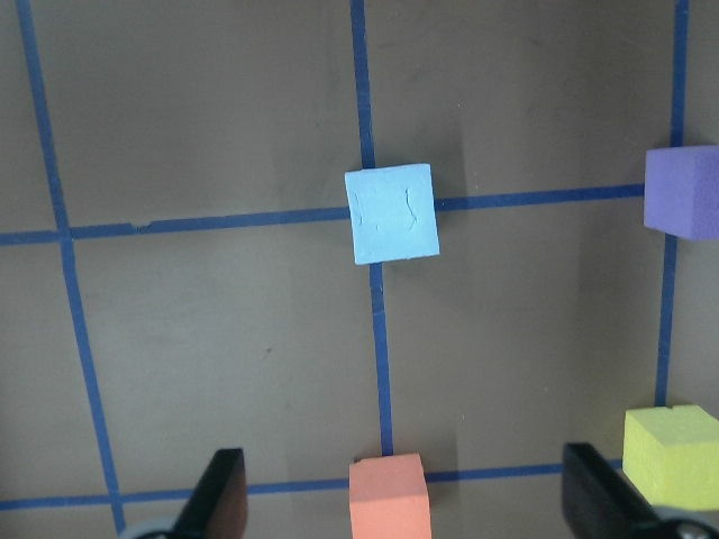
Looking down the gripper's axis, how far ahead of the tips is the orange cube? (in millimetres) Return JSON.
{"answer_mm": 236}
wrist view, how much up or down to line the jaws with the orange cube? (in millimetres) Return JSON. Count up as positive.
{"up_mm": -141}
